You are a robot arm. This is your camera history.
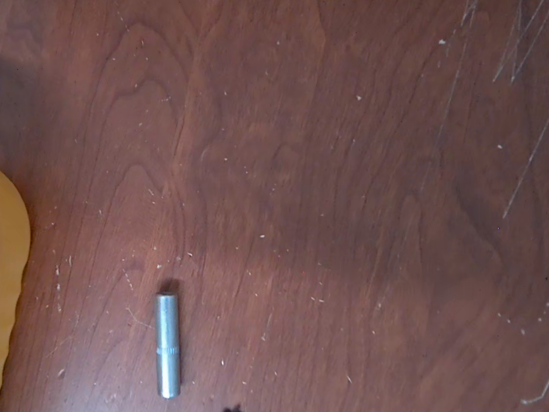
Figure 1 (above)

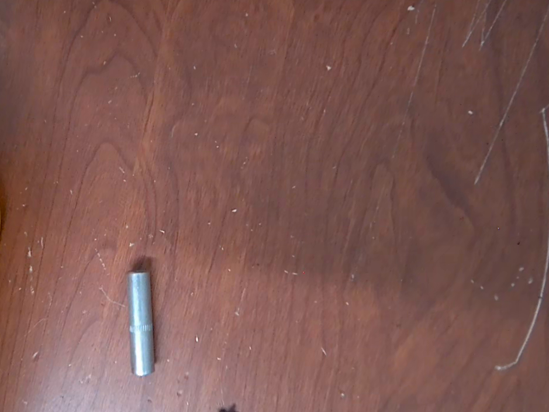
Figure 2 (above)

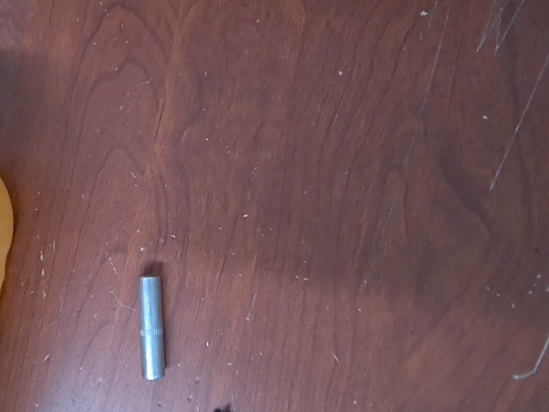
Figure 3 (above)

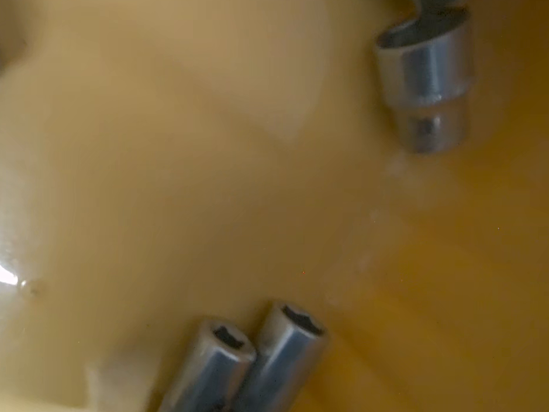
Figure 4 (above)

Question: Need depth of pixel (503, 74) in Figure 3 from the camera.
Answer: ~224 mm.

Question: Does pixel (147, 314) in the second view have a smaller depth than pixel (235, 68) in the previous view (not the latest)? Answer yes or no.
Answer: Yes.

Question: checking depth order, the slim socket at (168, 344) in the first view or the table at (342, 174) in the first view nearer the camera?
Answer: The slim socket.

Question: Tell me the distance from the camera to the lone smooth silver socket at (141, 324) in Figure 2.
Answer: ~177 mm.

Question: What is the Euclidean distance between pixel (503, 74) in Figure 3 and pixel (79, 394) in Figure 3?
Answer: ~251 mm.

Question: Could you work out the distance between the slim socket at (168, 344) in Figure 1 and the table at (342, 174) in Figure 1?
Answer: ~118 mm.

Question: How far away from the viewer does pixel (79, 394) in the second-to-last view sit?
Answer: ~180 mm.

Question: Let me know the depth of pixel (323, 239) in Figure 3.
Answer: ~205 mm.

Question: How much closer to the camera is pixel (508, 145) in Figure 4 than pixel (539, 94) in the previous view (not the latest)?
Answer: 131 mm.

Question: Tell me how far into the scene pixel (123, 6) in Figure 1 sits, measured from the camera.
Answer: ~207 mm.

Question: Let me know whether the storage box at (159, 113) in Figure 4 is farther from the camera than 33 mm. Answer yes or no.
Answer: Yes.

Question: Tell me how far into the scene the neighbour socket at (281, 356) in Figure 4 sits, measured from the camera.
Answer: ~95 mm.

